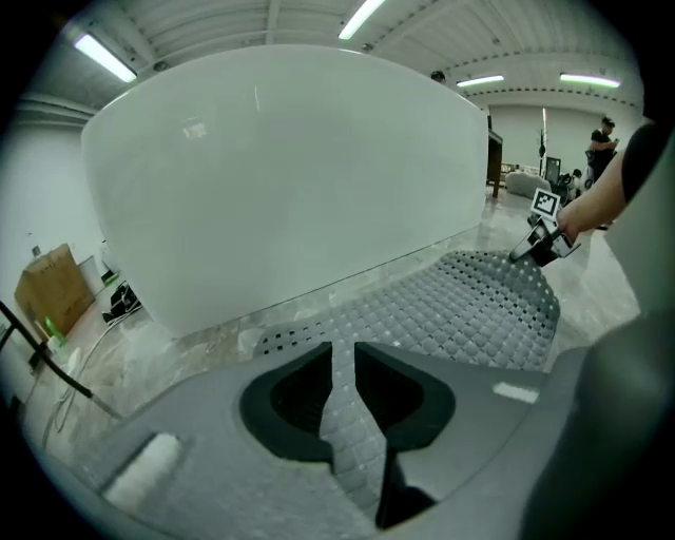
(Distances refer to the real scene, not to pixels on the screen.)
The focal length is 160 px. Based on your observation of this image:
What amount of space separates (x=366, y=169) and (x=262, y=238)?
0.281 m

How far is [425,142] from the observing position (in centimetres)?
35.6

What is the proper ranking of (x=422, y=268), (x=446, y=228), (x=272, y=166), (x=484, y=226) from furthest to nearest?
(x=484, y=226) → (x=446, y=228) → (x=422, y=268) → (x=272, y=166)

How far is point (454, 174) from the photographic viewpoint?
45.8 centimetres

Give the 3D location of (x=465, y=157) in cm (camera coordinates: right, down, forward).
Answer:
(48.7, -42.5, 44.7)

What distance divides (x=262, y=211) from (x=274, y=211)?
2.5 centimetres

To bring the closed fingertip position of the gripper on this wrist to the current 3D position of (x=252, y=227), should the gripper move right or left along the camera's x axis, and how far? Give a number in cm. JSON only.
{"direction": "left", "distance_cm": 18.4}

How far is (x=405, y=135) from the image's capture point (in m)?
0.325

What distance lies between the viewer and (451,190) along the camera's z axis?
0.486 m

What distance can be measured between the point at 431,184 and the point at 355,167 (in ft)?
0.929

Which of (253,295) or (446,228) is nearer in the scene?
(253,295)

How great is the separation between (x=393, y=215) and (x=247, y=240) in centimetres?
37.8

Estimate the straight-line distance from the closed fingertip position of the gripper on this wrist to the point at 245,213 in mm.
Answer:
300

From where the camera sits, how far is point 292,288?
393 millimetres

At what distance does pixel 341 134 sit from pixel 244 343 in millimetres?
490

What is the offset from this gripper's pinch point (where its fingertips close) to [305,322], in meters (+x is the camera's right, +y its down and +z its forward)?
(-0.080, 0.062, 0.210)

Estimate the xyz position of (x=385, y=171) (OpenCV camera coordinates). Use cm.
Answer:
(11.4, -23.9, 35.4)

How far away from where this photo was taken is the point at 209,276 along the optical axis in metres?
0.294

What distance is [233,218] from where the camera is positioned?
0.271 meters

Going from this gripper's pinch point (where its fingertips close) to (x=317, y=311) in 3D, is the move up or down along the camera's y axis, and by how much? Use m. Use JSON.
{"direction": "down", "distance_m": 0.048}

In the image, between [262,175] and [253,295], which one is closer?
[262,175]

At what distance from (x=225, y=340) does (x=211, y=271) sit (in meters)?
0.162

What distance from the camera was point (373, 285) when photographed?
416 mm

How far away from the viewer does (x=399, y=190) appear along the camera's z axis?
0.396 metres

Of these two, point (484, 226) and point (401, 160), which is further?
point (484, 226)

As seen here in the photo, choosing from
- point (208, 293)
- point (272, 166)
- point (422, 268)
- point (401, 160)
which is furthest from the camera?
point (422, 268)

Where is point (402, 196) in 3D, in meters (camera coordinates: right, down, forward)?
(0.176, -0.199, 0.409)
